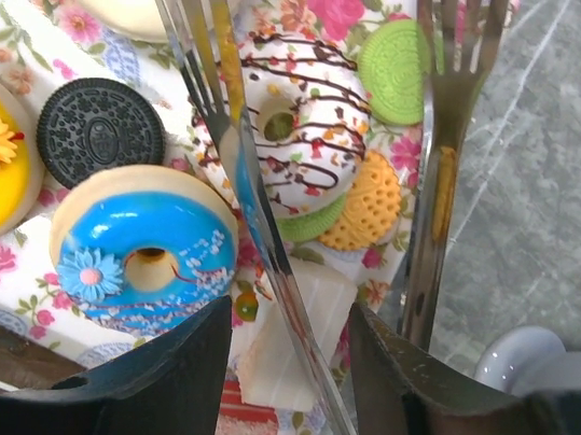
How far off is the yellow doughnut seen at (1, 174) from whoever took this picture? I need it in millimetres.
142 millimetres
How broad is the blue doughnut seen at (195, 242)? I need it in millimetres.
60 millimetres
